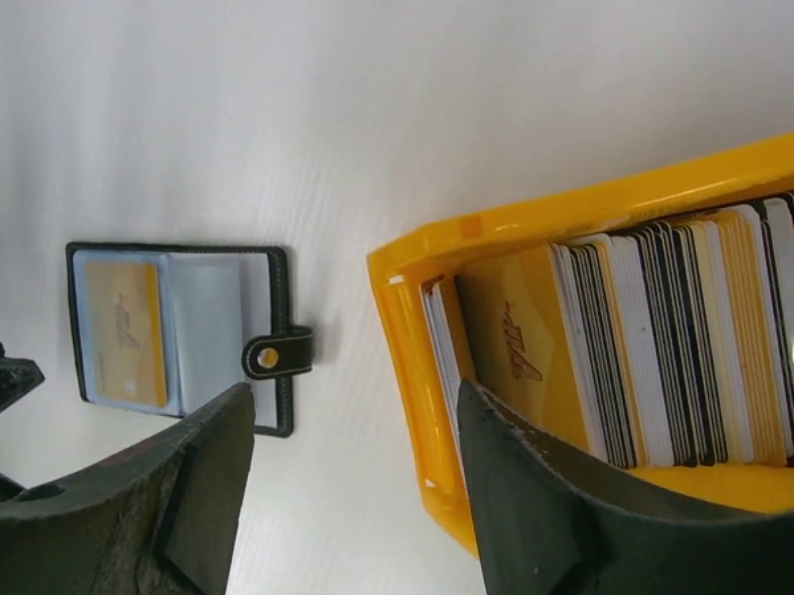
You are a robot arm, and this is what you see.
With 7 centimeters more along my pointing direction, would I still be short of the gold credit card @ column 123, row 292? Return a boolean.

true

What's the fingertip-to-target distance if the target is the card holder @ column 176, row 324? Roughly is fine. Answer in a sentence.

The gap is 18 centimeters.

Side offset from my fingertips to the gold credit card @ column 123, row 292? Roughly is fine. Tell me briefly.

About 14 centimeters to the left, I think.

